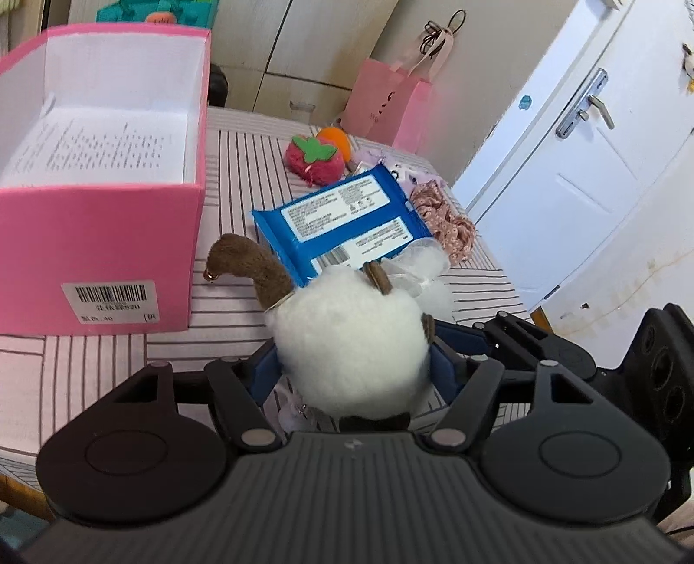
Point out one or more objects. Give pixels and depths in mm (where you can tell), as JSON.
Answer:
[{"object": "strawberry plush", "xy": [314, 160], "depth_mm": 312}, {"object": "white door", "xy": [585, 152], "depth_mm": 673}, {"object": "white plush cat", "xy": [351, 339], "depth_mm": 126}, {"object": "blue wipes pack", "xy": [342, 221], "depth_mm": 251}, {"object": "striped tablecloth", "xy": [243, 173], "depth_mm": 296}, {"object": "orange plush", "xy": [336, 139]}]

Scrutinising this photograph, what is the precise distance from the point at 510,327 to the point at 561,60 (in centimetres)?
63.3

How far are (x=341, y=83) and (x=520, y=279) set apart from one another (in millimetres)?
1011

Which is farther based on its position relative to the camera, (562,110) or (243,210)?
(562,110)

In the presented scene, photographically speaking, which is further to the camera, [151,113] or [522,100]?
[522,100]

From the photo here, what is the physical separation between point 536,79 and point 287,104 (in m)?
0.84

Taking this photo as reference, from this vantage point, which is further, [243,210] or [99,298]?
[243,210]

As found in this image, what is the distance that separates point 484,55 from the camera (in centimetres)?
59.1

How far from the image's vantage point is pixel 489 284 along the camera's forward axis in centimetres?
35.7

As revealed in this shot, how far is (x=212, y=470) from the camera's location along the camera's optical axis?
4.7 cm

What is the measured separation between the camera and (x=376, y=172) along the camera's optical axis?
279mm

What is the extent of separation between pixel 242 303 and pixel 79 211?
0.442ft

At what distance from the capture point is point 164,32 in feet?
0.74

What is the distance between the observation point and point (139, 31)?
210 mm

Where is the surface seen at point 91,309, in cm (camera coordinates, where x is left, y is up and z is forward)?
(13.1, -2.1, 12.4)

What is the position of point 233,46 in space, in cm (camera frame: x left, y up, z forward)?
(36.4, 68.7, 78.3)

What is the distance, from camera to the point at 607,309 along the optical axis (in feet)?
3.66

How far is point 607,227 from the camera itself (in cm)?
101.1
